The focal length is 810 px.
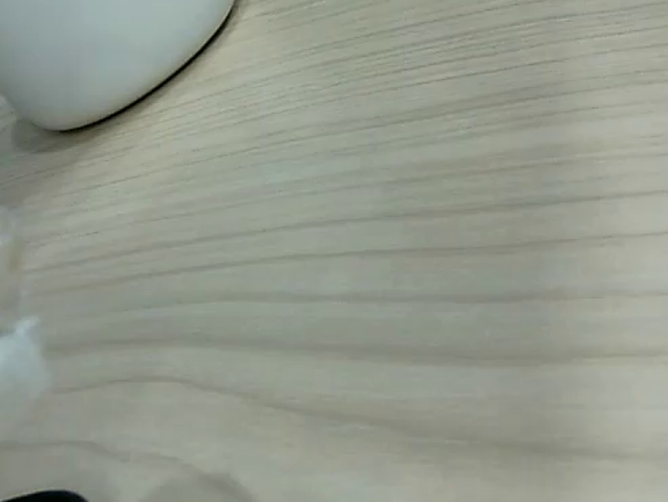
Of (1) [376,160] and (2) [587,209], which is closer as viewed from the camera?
(2) [587,209]

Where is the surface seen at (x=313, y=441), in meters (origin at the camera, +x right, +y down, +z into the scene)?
(-0.003, 0.025, 0.105)

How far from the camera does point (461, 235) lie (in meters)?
0.120

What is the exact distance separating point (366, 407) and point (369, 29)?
0.106m

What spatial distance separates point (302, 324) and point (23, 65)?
4.83 inches

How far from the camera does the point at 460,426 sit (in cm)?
9.6

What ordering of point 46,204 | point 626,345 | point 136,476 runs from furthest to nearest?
point 46,204 → point 136,476 → point 626,345

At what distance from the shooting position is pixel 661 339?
90 mm

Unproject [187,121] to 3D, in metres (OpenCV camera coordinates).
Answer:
(-0.036, -0.031, 0.191)

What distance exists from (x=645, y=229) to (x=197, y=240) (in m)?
0.084

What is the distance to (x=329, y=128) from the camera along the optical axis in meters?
0.158

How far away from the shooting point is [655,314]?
9.4cm

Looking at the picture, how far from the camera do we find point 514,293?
107 millimetres

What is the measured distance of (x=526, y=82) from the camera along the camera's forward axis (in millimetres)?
140

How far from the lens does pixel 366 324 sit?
0.116 meters

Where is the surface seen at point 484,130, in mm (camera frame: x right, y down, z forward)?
(25, -20, 135)

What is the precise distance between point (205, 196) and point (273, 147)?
0.017 metres

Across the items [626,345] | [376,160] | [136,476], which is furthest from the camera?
[376,160]

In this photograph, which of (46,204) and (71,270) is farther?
(46,204)

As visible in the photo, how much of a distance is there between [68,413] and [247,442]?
0.042 m

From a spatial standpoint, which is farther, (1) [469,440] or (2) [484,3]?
(2) [484,3]

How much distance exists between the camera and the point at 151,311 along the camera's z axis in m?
0.143

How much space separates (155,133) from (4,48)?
0.050 m
